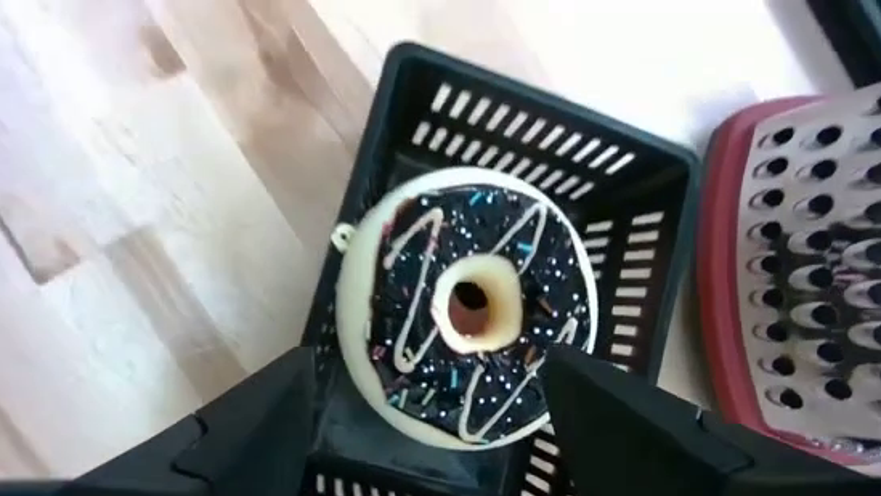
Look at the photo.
In order to be centred horizontally, the small black basket located at 636,178 would have to be shifted to the left.
Carrying the chocolate-iced donut located at 467,305 to the small black basket located at 636,178 means a horizontal move to the right in the frame.
Toward the chocolate-iced donut located at 467,305, the small black basket located at 636,178 must move in the image in this vertical direction: down.
